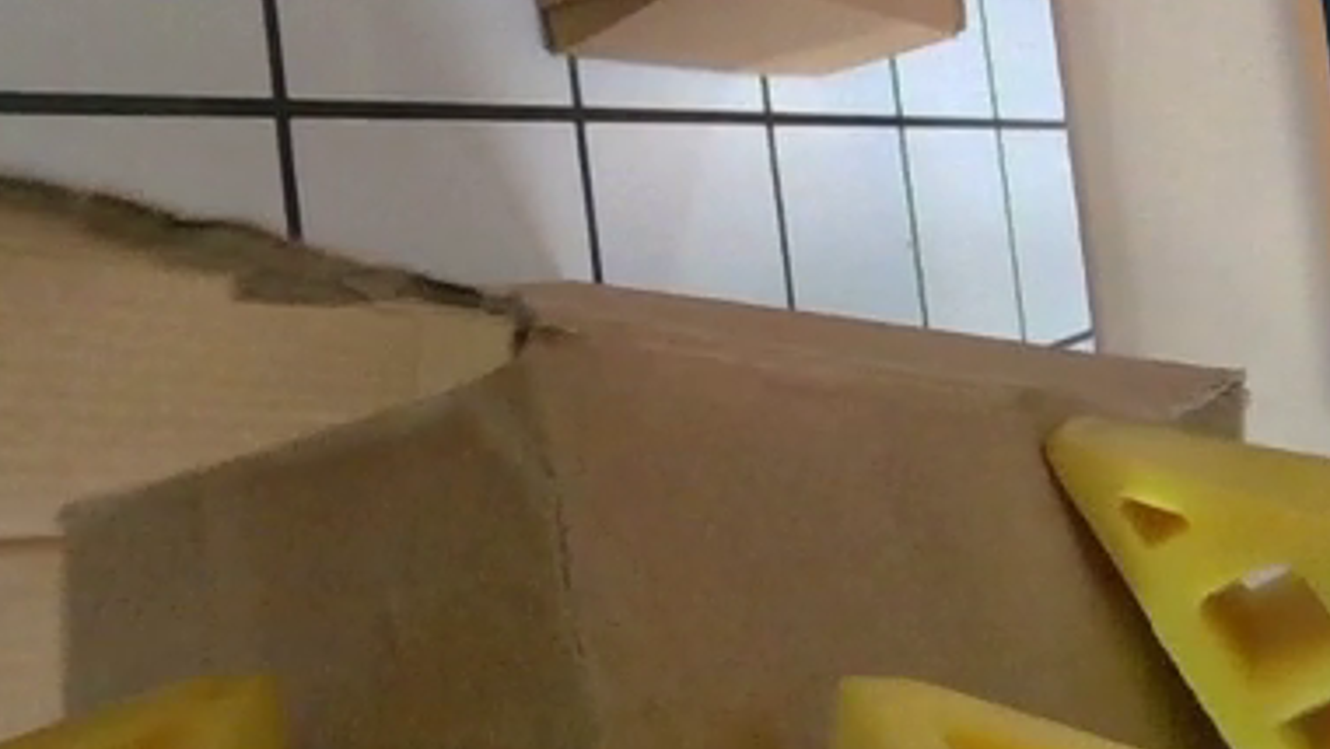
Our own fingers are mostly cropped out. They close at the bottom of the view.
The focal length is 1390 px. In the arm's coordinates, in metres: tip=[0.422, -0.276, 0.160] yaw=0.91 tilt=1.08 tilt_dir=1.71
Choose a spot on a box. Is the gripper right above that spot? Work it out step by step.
Box: at (607, 579)
Spot straight below the gripper: (550, 739)
Offset right in the picture ≈ -0.004 m
Offset up in the picture ≈ 0.010 m
Picture right, in the arm's axes = (cos(yaw), sin(yaw)) = (cos(0.91), sin(0.91)) = (0.614, 0.790)
Picture up, in the arm's axes = (-sin(yaw), cos(yaw)) = (-0.790, 0.614)
Move = offset right × picture right + offset up × picture up = -0.004 × (0.614, 0.790) + 0.010 × (-0.790, 0.614) = (-0.010, 0.003) m
Goal = tip + move = (0.422, -0.276) + (-0.010, 0.003) = (0.412, -0.273) m
Distance to move = √((-0.010)² + 0.003²) = 0.010 m
Lined up (within 0.02 m)? 0.010 < 0.02, so yes
